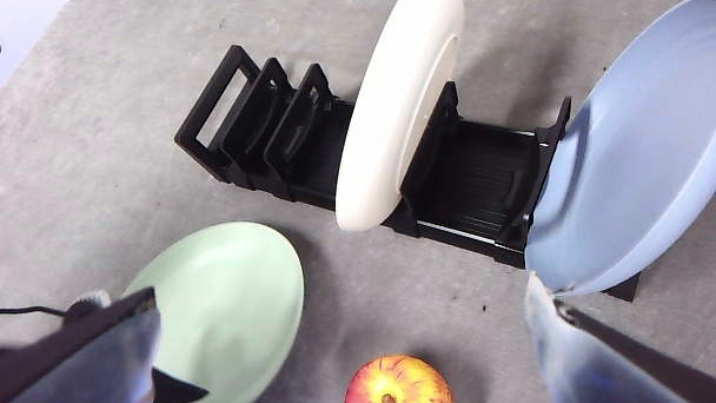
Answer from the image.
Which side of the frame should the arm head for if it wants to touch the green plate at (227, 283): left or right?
Left.
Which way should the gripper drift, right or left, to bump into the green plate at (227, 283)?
Left.
